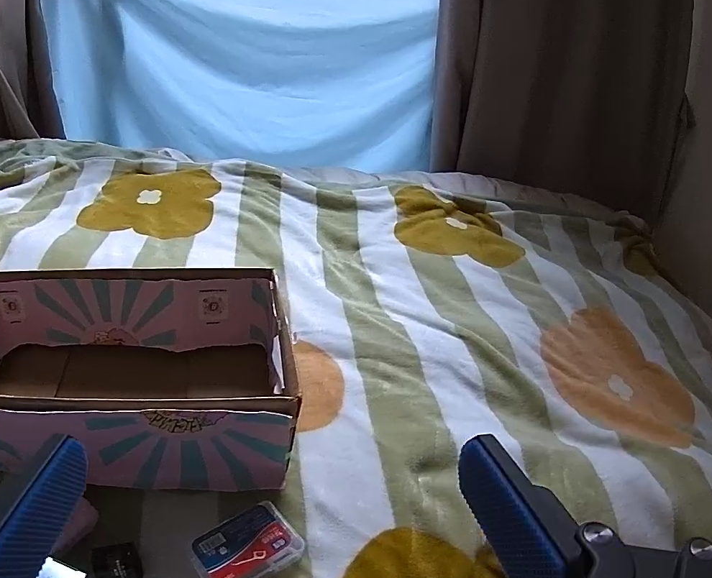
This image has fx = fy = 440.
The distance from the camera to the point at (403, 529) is 12.2 inches.
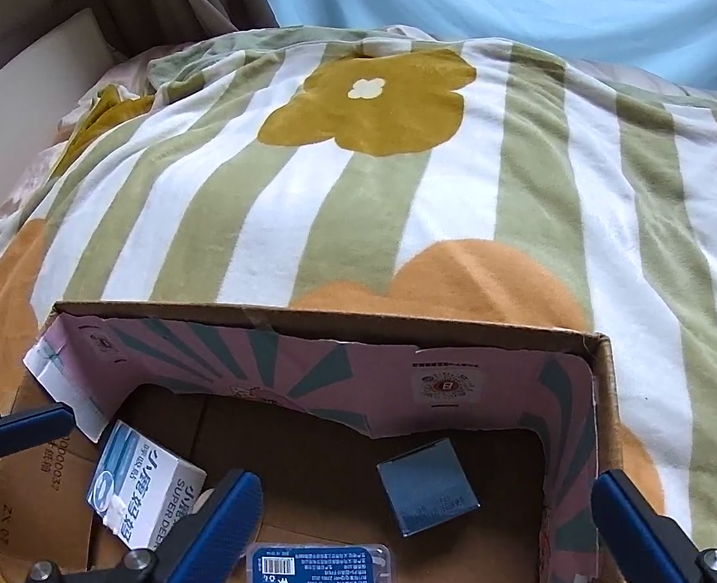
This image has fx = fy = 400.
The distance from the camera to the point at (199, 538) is 2.9 inches.
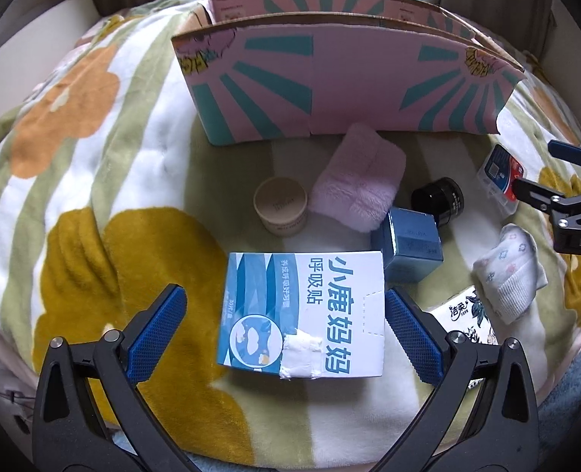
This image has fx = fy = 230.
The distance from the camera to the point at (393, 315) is 4.0 inches.
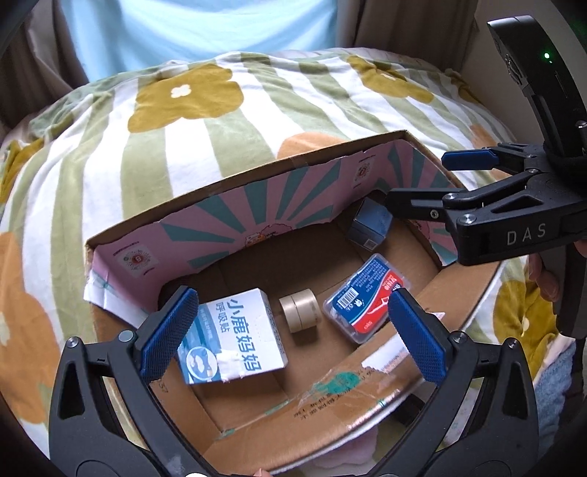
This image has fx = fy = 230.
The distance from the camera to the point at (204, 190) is 5.8 inches.
